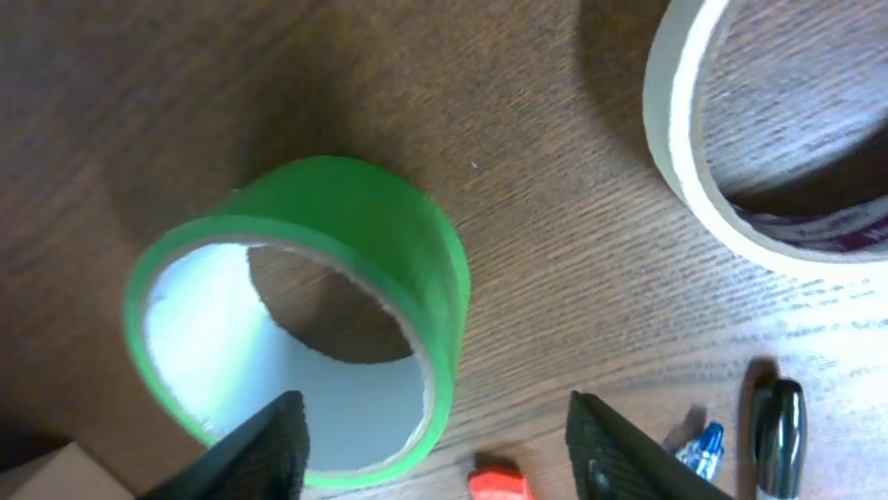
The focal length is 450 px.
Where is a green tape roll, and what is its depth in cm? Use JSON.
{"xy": [328, 209], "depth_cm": 11.0}
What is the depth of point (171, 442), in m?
0.223
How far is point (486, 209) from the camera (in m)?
0.142
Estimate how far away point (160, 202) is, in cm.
16.0
